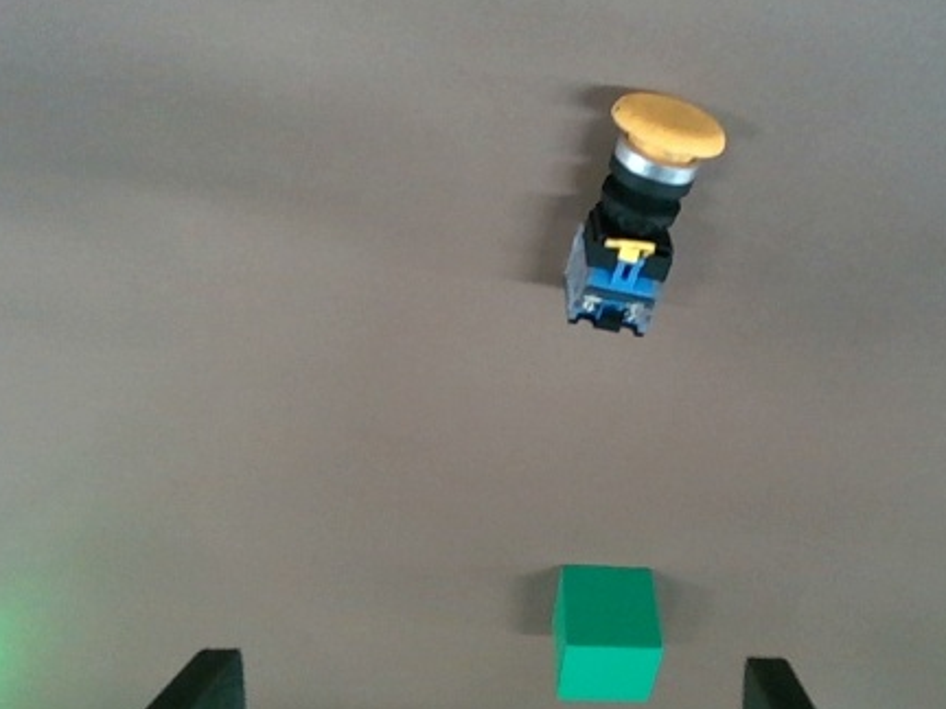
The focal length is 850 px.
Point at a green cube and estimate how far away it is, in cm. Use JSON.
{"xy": [607, 624], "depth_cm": 42.4}
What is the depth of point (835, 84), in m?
0.290
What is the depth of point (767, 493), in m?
0.418
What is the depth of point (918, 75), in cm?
28.9
